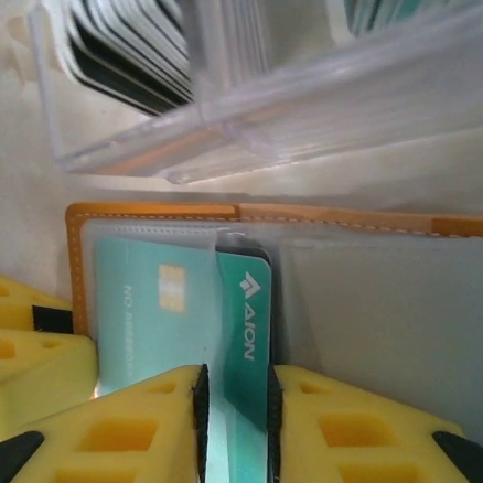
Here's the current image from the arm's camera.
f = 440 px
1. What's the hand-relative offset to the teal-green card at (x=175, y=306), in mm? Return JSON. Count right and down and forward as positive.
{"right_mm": -15, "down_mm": -9, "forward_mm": 17}
